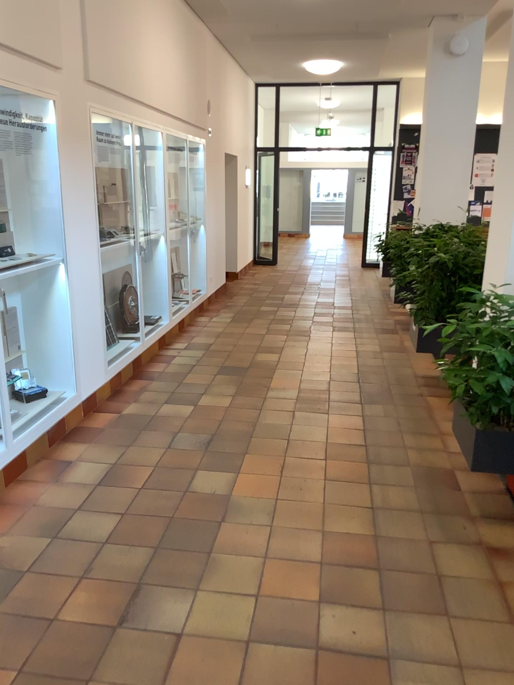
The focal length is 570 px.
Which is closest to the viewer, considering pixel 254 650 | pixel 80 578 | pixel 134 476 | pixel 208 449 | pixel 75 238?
pixel 254 650

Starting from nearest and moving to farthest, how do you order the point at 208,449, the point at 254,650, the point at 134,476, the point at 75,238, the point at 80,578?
the point at 254,650
the point at 80,578
the point at 134,476
the point at 208,449
the point at 75,238

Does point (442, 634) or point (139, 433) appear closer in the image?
point (442, 634)

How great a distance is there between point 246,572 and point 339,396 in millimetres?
2211

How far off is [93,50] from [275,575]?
3578mm

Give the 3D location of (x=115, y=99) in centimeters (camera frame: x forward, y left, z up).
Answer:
(436, 108, 181)

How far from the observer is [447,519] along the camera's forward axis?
2.86 m

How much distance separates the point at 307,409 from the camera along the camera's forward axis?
13.9 feet

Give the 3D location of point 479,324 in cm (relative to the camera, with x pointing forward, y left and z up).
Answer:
(270, -106, 5)

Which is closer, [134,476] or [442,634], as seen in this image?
[442,634]

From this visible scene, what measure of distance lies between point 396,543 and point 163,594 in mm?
1095

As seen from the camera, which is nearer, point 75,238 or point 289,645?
point 289,645

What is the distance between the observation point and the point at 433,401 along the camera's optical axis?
4367 millimetres

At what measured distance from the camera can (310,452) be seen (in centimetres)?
357

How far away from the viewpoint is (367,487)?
3.16 metres

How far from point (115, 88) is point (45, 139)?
103 centimetres

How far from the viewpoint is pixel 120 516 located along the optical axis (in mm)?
2867

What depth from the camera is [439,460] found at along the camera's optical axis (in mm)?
3467

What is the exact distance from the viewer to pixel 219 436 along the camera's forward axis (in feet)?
12.5

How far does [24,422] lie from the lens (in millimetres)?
3525

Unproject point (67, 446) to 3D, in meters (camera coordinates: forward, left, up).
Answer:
(3.58, 1.19, -0.71)

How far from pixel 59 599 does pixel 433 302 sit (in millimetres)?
3393

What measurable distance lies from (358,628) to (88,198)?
10.2 feet
